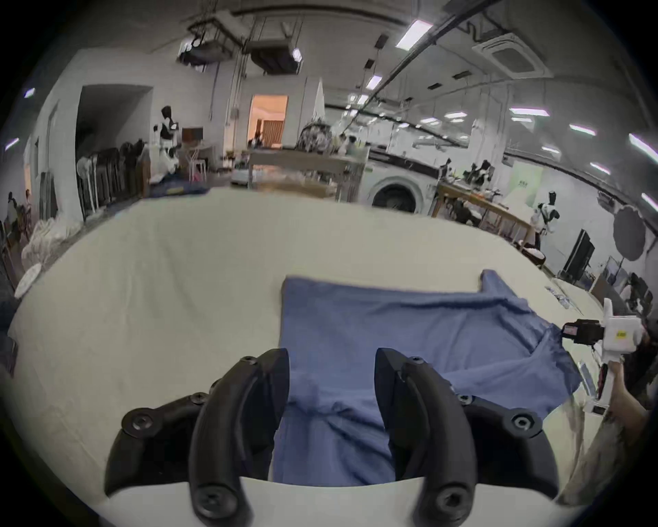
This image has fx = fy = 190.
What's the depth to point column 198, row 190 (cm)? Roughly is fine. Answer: 63 cm
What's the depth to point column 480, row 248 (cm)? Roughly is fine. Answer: 69 cm
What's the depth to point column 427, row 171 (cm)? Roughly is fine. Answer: 120 cm
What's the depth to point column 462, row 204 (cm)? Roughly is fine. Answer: 354 cm
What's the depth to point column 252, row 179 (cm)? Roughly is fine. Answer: 149 cm
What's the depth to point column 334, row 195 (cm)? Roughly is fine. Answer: 156 cm
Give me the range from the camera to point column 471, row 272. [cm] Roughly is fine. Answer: 48 cm
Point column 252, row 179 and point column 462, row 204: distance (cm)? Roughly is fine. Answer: 419 cm
